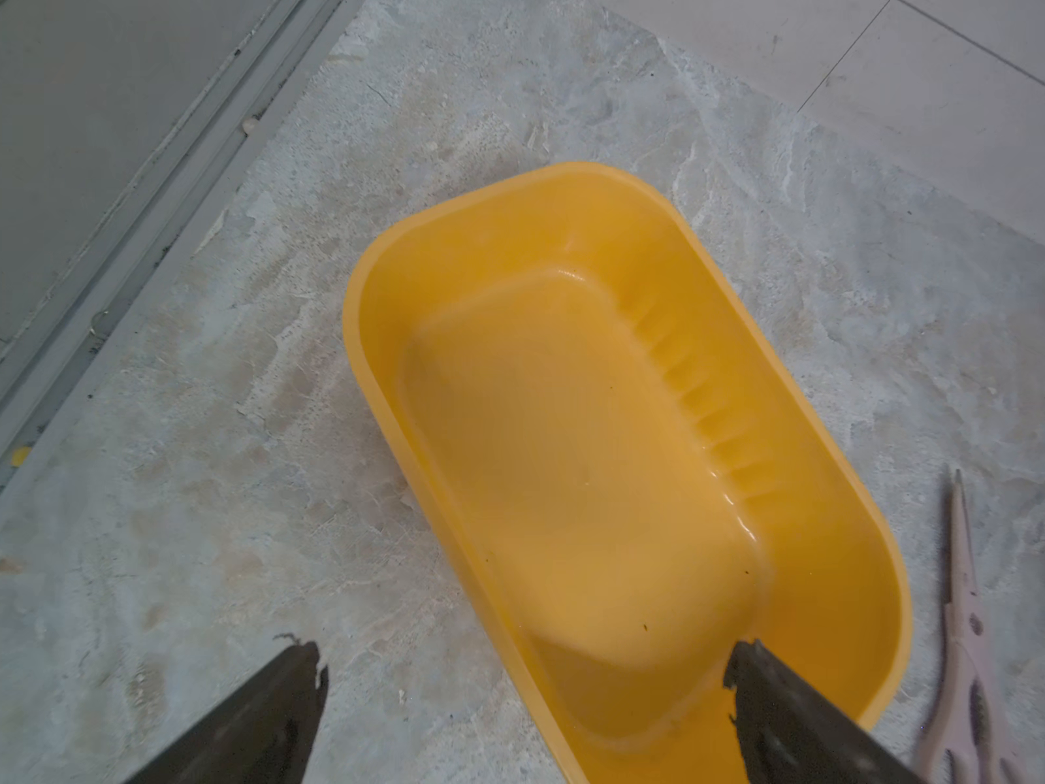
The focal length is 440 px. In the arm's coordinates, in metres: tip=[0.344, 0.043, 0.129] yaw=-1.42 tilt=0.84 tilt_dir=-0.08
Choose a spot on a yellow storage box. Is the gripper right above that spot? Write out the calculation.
Yellow storage box: at (597, 422)
Spot straight below the gripper: (467, 615)
Error right in the image ≈ 0.065 m
Error up in the image ≈ 0.088 m
Image right, in the arm's axes = (cos(yaw), sin(yaw)) = (cos(-1.42), sin(-1.42)) = (0.150, -0.989)
Image up, in the arm's axes = (-sin(yaw), cos(yaw)) = (0.989, 0.150)
Move = error right × image right + error up × image up = 0.065 × (0.150, -0.989) + 0.088 × (0.989, 0.150) = (0.097, -0.051) m
Goal = tip + move = (0.344, 0.043) + (0.097, -0.051) = (0.441, -0.008) m
Distance to move = √(0.097² + (-0.051)²) = 0.110 m
Lined up (within 0.02 m)? 0.110 ≥ 0.02, so no
